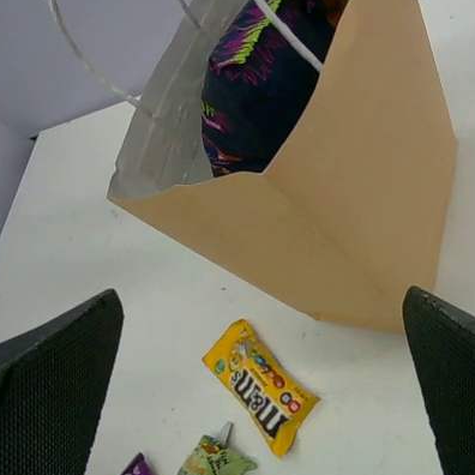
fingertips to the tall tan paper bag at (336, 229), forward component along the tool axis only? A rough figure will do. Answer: 9 cm
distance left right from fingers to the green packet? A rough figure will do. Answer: left by 5 cm
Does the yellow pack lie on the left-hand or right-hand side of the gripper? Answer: left
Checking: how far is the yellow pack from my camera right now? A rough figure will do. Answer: 47 cm
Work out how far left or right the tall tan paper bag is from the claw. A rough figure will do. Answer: right by 4 cm
